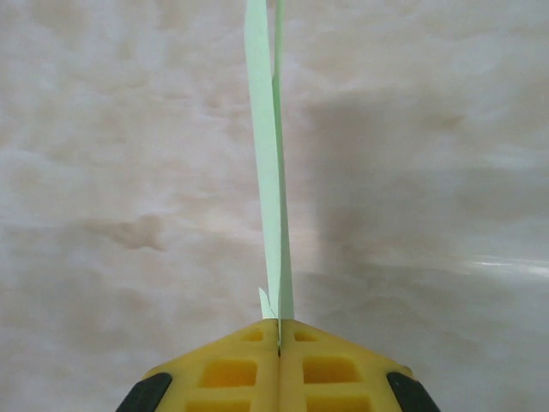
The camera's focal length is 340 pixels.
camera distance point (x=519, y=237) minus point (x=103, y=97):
-4.3 in
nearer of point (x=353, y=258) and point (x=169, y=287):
point (x=353, y=258)
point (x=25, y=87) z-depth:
12.4 in
